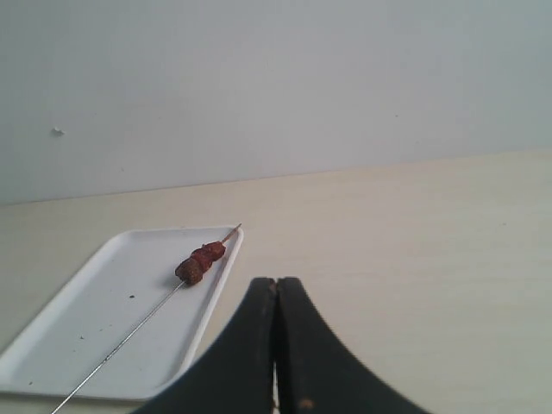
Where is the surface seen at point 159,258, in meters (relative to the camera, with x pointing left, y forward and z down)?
(0.144, 0.532, 0.086)

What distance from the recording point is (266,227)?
565 mm

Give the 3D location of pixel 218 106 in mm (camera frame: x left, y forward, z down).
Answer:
(88, 669, -130)

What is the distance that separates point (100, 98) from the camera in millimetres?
689

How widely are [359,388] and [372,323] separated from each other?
333 millimetres

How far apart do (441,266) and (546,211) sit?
0.163 metres

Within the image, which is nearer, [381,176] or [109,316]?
[109,316]

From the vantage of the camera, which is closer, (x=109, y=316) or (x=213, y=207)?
(x=109, y=316)

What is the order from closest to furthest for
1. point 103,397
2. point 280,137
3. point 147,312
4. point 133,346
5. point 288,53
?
point 103,397 < point 133,346 < point 147,312 < point 288,53 < point 280,137

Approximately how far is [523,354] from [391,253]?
16.4 cm

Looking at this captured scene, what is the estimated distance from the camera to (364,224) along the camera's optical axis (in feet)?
1.746

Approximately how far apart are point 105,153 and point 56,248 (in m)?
0.198

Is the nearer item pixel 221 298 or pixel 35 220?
pixel 221 298

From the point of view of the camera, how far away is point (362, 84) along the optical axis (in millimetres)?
623

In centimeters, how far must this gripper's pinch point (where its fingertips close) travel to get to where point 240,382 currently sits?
5.2

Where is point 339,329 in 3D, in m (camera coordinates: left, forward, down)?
(-0.058, 0.379, 0.125)

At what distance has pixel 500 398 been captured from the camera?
0.979 feet

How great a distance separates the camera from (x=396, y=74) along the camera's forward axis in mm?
610

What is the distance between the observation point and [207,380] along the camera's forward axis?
6.9 cm

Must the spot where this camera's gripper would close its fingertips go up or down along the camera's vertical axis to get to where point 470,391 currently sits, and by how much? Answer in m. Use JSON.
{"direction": "down", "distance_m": 0.112}

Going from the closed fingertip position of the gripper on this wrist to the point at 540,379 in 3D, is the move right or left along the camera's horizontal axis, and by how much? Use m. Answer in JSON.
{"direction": "right", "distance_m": 0.191}

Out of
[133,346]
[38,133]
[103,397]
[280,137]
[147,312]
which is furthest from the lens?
[38,133]

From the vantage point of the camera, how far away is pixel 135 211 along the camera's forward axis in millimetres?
679

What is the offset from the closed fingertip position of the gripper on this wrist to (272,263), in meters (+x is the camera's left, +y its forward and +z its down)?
(0.002, 0.367, 0.053)

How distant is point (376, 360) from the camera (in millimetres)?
342

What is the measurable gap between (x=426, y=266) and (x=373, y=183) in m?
0.213

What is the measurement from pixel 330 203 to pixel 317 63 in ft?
0.666
